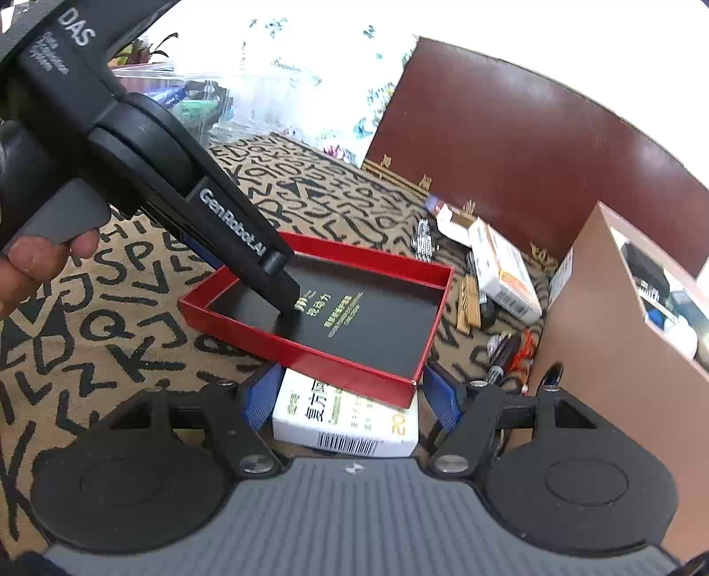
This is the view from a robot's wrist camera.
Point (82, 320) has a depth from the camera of 14.6 cm.
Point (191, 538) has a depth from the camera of 3.5 cm.
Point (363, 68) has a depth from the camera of 44.5 cm.
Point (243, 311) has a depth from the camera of 16.3 cm.
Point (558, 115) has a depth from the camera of 30.3 cm.
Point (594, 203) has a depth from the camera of 31.0 cm.
